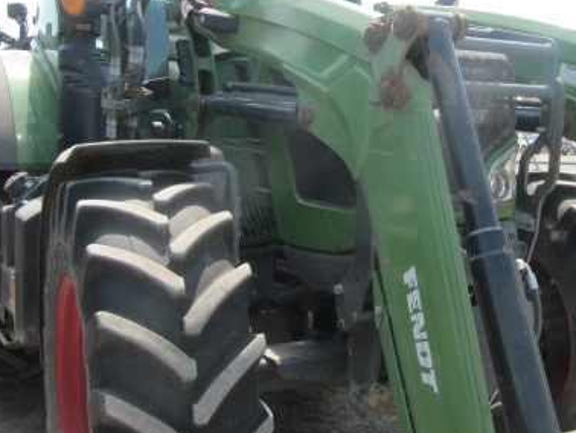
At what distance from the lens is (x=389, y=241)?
222 cm

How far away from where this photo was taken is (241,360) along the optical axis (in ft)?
7.45

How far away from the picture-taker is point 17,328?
3249 mm

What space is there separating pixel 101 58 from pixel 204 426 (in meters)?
2.12

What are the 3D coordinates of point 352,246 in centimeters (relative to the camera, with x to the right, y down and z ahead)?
(22, 10, 297)

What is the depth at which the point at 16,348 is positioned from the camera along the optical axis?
4.32m

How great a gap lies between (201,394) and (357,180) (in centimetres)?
71

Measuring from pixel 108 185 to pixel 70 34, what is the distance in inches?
50.7

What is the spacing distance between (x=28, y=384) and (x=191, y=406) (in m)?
2.89

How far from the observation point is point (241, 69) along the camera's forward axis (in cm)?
338

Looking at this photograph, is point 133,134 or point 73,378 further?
point 133,134

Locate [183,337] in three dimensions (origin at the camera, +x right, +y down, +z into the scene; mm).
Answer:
(-262, 304, 2211)

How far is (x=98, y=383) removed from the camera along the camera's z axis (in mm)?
2261

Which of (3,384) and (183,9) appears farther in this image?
(3,384)

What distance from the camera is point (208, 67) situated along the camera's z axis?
337 cm

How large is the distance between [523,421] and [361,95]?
0.97 metres

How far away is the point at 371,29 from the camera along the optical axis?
7.30 feet

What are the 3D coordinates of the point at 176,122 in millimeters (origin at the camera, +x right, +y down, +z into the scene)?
(-451, -380, 3479)

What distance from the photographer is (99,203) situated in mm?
2479

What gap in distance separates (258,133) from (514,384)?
170 centimetres

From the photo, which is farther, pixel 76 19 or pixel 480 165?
pixel 76 19

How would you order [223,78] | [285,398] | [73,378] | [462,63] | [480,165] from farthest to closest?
[285,398] > [223,78] > [73,378] > [462,63] > [480,165]

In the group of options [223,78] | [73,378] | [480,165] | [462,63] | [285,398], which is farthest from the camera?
[285,398]
